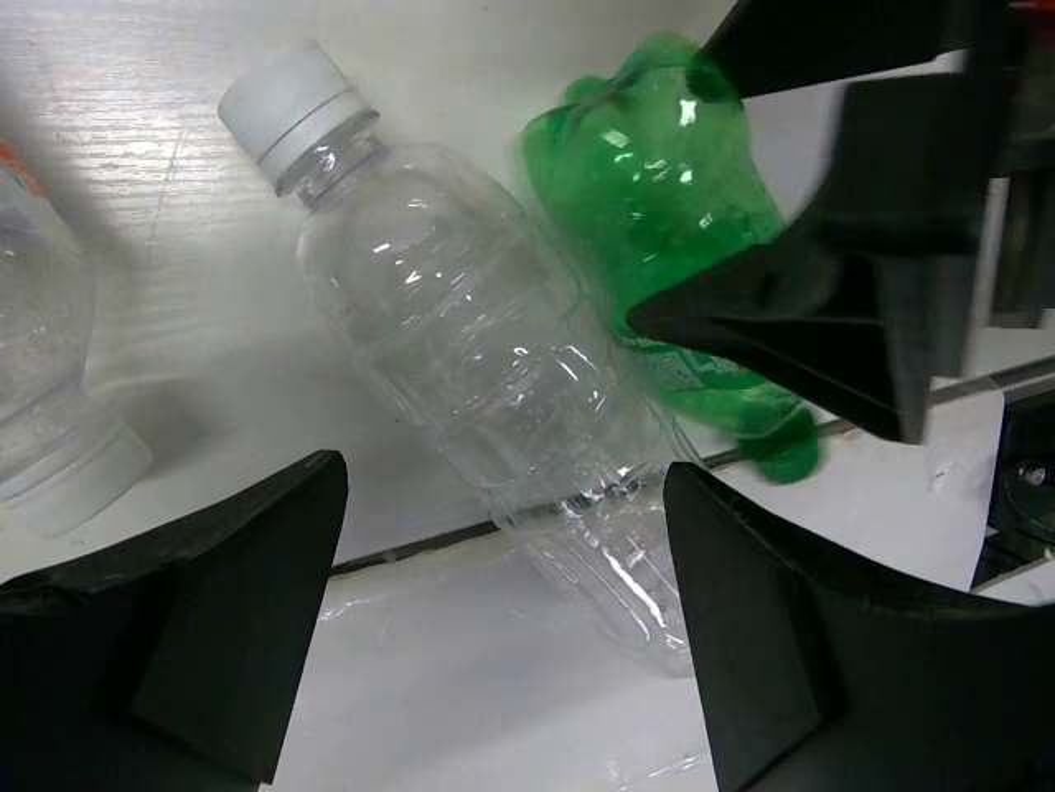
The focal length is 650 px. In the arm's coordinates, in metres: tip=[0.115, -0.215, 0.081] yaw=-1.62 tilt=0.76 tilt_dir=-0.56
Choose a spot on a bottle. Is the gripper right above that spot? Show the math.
Bottle: pixel (464, 317)
Going straight down, the gripper lands at: (468, 447)
Offset right in the image ≈ -0.002 m
Offset up in the image ≈ 0.034 m
Image right, in the arm's axes = (cos(yaw), sin(yaw)) = (cos(-1.62), sin(-1.62)) = (-0.049, -0.999)
Image up, in the arm's axes = (-sin(yaw), cos(yaw)) = (0.999, -0.049)
Move = offset right · image right + offset up · image up = -0.002 · (-0.049, -0.999) + 0.034 · (0.999, -0.049) = (0.034, 0.000) m
New position = tip + move = (0.115, -0.215) + (0.034, 0.000) = (0.149, -0.215) m
Length of the move = √(0.034² + 0.000²) = 0.034 m
Lined up (within 0.02 m)? 0.034 ≥ 0.02, so no
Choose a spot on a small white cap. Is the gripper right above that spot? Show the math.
Small white cap: pixel (294, 98)
Going straight down, the gripper lands at: (468, 447)
Offset right in the image ≈ -0.036 m
Offset up in the image ≈ 0.084 m
Image right, in the arm's axes = (cos(yaw), sin(yaw)) = (cos(-1.62), sin(-1.62)) = (-0.049, -0.999)
Image up, in the arm's axes = (-sin(yaw), cos(yaw)) = (0.999, -0.049)
Move = offset right · image right + offset up · image up = -0.036 · (-0.049, -0.999) + 0.084 · (0.999, -0.049) = (0.086, 0.032) m
New position = tip + move = (0.115, -0.215) + (0.086, 0.032) = (0.201, -0.183) m
Length of the move = √(0.086² + 0.032²) = 0.092 m
Lined up (within 0.02 m)? 0.092 ≥ 0.02, so no
